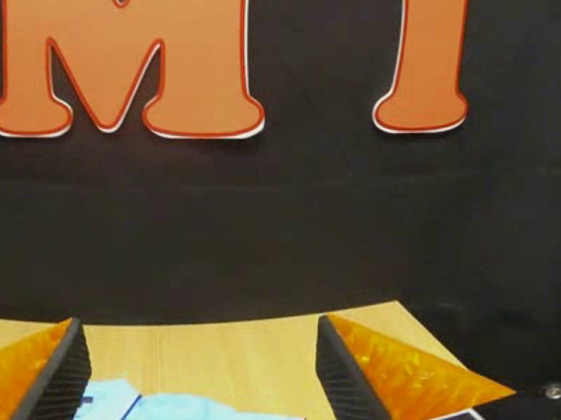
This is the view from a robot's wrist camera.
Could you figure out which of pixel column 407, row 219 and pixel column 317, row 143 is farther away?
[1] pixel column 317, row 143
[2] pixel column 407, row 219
2
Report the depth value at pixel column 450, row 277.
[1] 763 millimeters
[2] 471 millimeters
1
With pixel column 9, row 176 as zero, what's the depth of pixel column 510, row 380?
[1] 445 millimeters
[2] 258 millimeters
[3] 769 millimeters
2
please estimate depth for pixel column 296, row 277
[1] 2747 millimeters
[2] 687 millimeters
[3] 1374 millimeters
2
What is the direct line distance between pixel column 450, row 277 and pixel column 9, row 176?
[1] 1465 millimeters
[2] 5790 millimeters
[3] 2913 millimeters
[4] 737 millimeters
4
